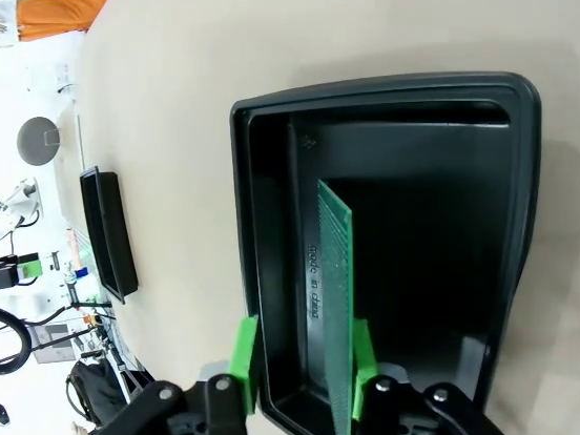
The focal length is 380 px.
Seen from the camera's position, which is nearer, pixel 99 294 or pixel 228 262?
pixel 228 262

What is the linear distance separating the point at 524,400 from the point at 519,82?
0.12 m

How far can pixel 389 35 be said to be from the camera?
0.14 metres

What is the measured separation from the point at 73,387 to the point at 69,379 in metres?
0.04

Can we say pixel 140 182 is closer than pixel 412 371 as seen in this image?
No

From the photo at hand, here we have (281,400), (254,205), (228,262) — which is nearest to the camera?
(254,205)

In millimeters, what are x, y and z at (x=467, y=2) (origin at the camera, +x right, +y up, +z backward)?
(63, 78, -109)

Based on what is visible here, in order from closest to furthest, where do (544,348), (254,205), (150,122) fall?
1. (544,348)
2. (254,205)
3. (150,122)

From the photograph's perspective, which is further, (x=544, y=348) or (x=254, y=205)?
(x=254, y=205)

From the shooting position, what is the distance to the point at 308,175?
0.19m

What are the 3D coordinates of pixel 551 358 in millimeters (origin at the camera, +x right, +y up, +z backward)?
(99, -52, -110)

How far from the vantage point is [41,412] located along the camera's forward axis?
7.318ft

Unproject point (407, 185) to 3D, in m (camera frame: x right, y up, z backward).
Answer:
(0.047, 0.013, -0.147)

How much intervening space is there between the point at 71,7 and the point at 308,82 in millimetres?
2349

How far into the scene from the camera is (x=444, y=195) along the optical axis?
0.14m

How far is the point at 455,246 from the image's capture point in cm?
13.5

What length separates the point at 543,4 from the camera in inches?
3.49

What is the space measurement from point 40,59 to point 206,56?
317.3 cm

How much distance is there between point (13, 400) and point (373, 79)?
10.703 feet

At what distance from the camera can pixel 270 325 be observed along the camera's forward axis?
0.673 ft

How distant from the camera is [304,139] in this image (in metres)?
0.18

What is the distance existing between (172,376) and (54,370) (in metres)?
2.70

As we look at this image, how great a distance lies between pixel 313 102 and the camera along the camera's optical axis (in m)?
0.14
